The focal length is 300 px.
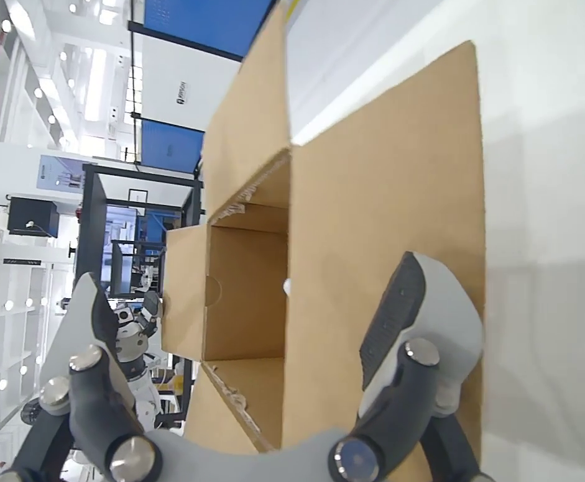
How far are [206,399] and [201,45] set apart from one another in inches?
121.35

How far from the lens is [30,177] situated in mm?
3053

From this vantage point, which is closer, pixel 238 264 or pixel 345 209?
pixel 345 209

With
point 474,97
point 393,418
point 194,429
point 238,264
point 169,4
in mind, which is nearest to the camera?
point 393,418

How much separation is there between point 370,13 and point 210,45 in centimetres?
179.2

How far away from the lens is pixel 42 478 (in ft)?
0.191

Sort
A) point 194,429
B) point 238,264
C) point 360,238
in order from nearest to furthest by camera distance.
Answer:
point 360,238 → point 194,429 → point 238,264

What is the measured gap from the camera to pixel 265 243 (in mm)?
521

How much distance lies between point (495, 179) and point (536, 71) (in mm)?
83

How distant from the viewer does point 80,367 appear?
6.9cm

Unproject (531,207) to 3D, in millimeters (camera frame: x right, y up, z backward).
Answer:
(172, 23, -226)

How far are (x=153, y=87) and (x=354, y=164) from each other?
11.488ft

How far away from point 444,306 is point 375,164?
0.092m

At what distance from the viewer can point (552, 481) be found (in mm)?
197

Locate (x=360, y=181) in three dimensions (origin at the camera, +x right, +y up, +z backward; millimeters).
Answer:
(36, 30, -164)

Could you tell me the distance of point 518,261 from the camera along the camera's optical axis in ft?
0.763

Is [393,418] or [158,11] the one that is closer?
[393,418]

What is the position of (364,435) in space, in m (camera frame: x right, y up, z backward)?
(0.015, -0.041, -0.063)

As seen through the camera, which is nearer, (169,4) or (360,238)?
(360,238)

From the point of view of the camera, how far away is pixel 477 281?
0.343 feet

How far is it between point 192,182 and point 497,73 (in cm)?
89.4

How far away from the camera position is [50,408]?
2.67 inches

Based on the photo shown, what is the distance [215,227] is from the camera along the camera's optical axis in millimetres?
484
